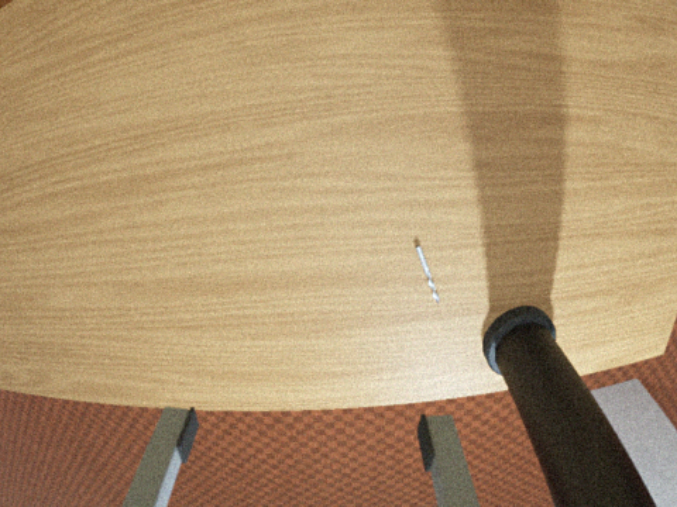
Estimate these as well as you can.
Question: Camera distance of the point at (649, 288)? A rough figure will do. Spell it out.
Answer: forty centimetres

Question: Camera distance of the point at (364, 482)? A rough figure will do. Spell it out.
Answer: one hundred seventy-one centimetres

Question: Camera distance of the point at (512, 302)? A rough figure will do. Spell it out.
Answer: forty-one centimetres

Question: Camera distance of the point at (57, 416)? A rough figure will do. Spell it out.
Answer: one hundred sixty-four centimetres

Question: Camera distance of the point at (408, 504)? A rough figure will do. Spell it out.
Answer: one hundred eighty-one centimetres

Question: Camera distance of the point at (47, 276)? A rough figure will do. Spell it out.
Answer: forty-one centimetres

